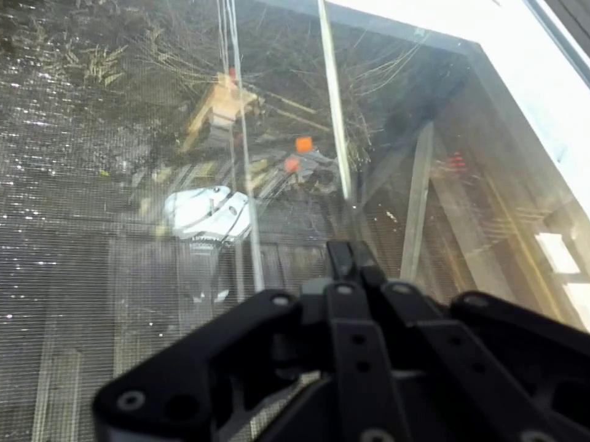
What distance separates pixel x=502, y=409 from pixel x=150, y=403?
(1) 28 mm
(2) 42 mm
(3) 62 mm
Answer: (3)
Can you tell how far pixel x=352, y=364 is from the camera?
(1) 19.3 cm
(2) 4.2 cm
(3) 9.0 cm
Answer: (3)
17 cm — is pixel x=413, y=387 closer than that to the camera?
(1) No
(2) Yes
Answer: (2)
